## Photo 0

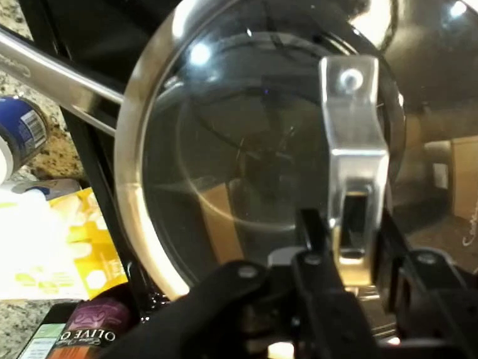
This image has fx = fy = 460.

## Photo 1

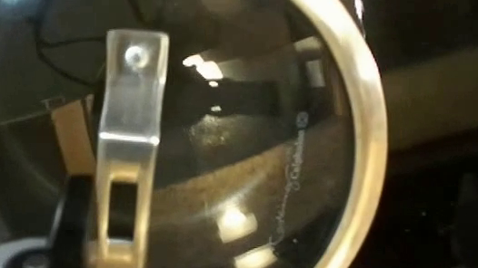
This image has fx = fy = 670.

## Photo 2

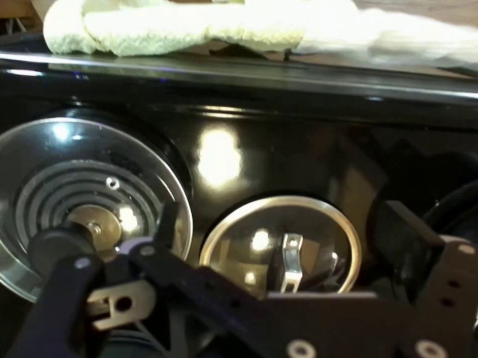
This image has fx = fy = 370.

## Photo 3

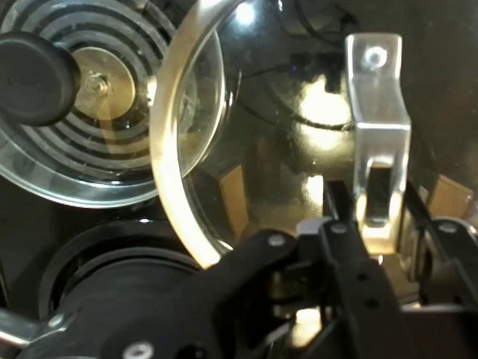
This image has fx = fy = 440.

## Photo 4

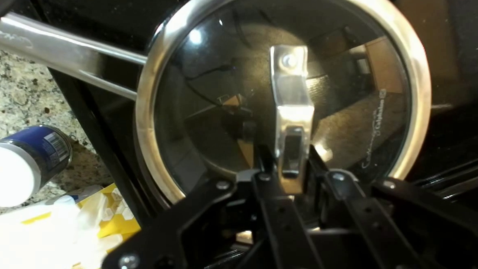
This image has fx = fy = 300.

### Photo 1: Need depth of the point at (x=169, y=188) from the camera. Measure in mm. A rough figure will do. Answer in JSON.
{"estimate_mm": 235}

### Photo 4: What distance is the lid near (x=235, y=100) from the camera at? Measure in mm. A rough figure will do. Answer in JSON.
{"estimate_mm": 188}

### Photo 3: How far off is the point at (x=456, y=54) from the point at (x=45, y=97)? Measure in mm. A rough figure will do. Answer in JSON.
{"estimate_mm": 216}

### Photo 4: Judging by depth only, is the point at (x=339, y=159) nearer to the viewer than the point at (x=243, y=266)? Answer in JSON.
{"estimate": false}

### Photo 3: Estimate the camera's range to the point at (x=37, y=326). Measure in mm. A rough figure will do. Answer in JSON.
{"estimate_mm": 333}

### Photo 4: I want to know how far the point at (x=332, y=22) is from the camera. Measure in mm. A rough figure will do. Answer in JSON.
{"estimate_mm": 170}

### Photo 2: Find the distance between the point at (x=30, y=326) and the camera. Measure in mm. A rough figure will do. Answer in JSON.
{"estimate_mm": 80}

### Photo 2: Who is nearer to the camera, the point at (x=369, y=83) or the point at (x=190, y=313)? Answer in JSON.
{"estimate": "point at (x=190, y=313)"}

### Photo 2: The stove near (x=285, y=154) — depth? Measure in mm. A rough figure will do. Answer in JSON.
{"estimate_mm": 360}

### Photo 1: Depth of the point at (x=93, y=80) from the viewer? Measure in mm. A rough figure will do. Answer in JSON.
{"estimate_mm": 231}

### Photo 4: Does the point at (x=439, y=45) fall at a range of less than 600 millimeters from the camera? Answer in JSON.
{"estimate": true}

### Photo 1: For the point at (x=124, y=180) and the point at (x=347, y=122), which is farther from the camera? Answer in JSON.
{"estimate": "point at (x=347, y=122)"}

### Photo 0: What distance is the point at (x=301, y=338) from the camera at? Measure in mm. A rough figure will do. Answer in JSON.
{"estimate_mm": 106}

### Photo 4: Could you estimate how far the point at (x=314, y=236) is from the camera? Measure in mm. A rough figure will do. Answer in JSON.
{"estimate_mm": 92}

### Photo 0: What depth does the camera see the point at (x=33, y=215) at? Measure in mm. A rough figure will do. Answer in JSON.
{"estimate_mm": 463}

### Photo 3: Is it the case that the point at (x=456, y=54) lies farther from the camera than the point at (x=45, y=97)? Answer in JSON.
{"estimate": false}

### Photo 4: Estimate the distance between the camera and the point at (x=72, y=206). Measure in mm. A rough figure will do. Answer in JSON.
{"estimate_mm": 323}

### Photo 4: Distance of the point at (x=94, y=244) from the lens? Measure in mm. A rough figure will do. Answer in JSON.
{"estimate_mm": 338}

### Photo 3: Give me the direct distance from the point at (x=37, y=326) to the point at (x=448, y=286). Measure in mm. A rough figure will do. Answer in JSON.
{"estimate_mm": 308}

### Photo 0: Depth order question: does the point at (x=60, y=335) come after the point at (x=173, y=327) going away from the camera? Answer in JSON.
{"estimate": true}

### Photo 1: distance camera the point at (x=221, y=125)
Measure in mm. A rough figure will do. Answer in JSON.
{"estimate_mm": 231}

